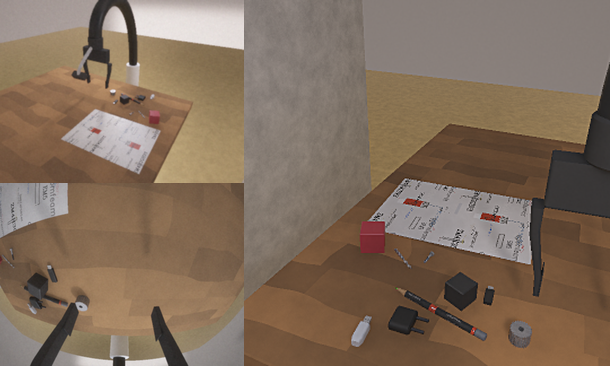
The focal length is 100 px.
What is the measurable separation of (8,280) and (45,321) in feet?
0.58

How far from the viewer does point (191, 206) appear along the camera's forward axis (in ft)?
0.32

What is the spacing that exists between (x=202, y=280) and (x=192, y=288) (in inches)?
1.07

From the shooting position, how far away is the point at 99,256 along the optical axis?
0.14 metres

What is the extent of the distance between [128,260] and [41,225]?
14.4cm

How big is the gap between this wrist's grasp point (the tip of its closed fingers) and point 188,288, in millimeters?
149

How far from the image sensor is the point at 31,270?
6.03 inches

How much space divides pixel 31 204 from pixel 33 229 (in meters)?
0.04

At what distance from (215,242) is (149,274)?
133mm

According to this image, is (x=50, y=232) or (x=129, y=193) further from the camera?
(x=50, y=232)

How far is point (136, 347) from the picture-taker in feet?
6.98

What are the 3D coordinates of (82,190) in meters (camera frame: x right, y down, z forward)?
(-0.049, -0.103, 0.093)

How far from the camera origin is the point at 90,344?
2.08 m

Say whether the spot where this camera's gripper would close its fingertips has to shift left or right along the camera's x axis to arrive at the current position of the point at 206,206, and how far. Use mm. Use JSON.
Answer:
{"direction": "right", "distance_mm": 135}

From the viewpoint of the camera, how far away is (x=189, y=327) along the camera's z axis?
269mm

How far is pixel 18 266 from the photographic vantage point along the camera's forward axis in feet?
0.48

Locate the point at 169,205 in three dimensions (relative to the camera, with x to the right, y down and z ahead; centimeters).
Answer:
(5.9, -8.7, 10.2)

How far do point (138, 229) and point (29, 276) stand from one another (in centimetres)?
22.8

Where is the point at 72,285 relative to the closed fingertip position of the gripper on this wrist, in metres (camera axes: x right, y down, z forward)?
(-0.076, -0.026, 0.045)

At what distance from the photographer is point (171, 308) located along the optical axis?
0.671 ft

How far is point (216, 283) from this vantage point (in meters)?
0.17

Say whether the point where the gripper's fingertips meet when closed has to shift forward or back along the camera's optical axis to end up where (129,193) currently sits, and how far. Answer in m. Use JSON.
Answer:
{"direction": "back", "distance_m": 0.029}

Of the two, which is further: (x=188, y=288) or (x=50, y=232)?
(x=188, y=288)

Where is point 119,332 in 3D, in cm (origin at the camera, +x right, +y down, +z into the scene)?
(-0.7, 16.0, 25.9)
